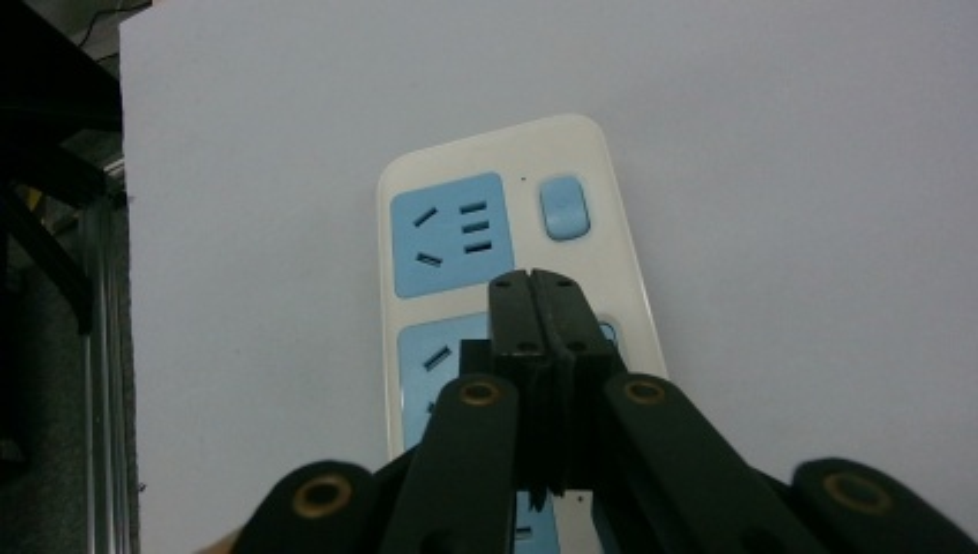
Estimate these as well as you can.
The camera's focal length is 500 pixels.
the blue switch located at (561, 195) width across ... 11 millimetres
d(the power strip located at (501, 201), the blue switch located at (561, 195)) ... 17 millimetres
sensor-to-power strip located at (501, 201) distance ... 140 millimetres
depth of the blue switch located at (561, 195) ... 135 millimetres
